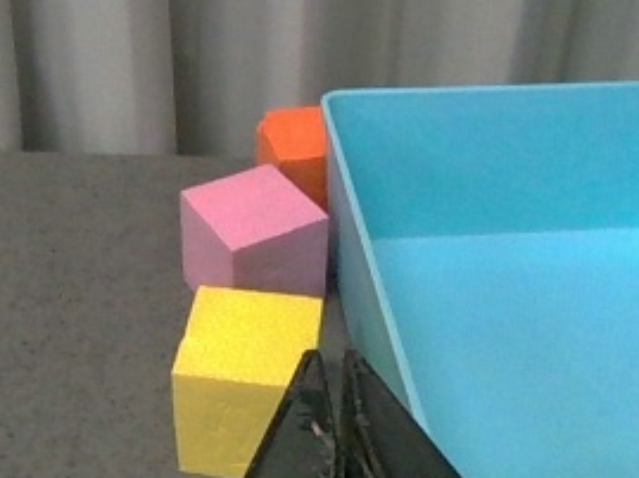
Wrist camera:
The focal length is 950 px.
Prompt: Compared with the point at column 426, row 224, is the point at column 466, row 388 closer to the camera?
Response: yes

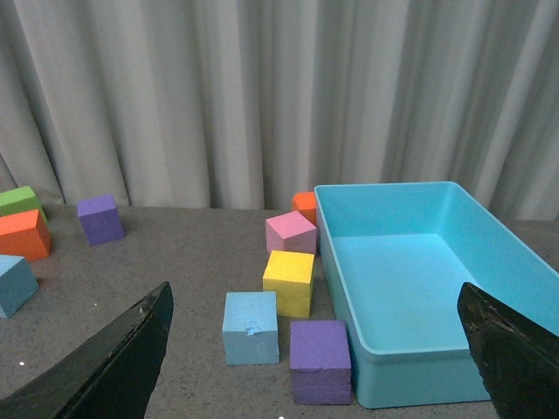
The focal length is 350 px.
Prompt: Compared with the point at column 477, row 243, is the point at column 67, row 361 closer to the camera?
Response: yes

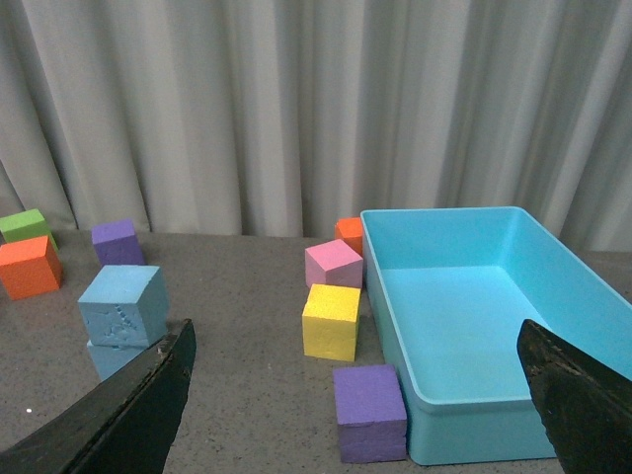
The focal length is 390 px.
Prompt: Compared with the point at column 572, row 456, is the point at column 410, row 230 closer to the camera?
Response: no

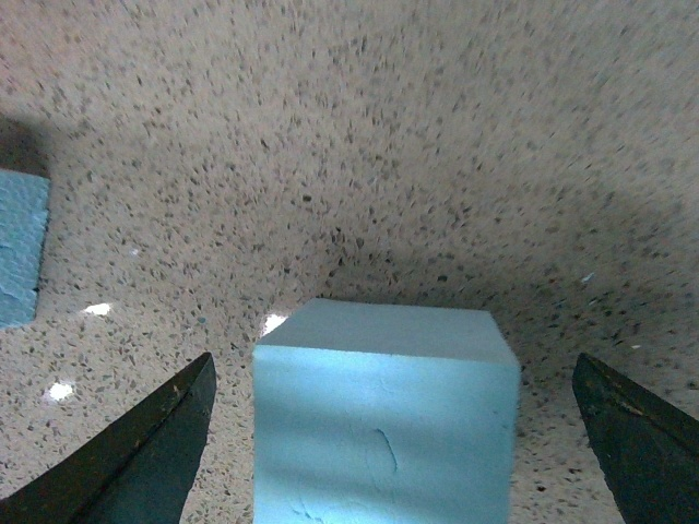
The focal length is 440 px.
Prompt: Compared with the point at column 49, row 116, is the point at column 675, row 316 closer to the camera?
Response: yes

